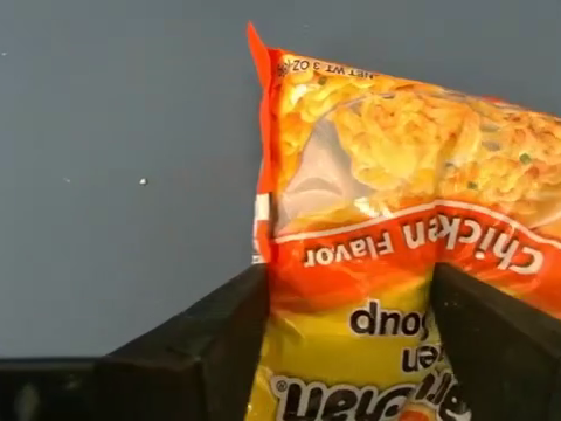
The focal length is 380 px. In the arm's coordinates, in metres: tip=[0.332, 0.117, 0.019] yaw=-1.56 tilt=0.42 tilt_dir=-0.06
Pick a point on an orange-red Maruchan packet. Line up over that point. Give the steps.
Orange-red Maruchan packet: at (421, 174)
Going straight down, the gripper lands at: (351, 280)
Error right in the picture ≈ 0.016 m
Error up in the picture ≈ 0.028 m
Picture right, in the arm's axes = (cos(yaw), sin(yaw)) = (cos(-1.56), sin(-1.56)) = (0.011, -1.000)
Picture up, in the arm's axes = (-sin(yaw), cos(yaw)) = (1.000, 0.011)
Move = error right × picture right + error up × picture up = 0.016 × (0.011, -1.000) + 0.028 × (1.000, 0.011) = (0.028, -0.016) m
Goal = tip + move = (0.332, 0.117) + (0.028, -0.016) = (0.360, 0.101) m
Distance to move = √(0.028² + (-0.016)²) = 0.032 m
Lined up to begin with (within 0.02 m)? 0.032 ≥ 0.02, so no
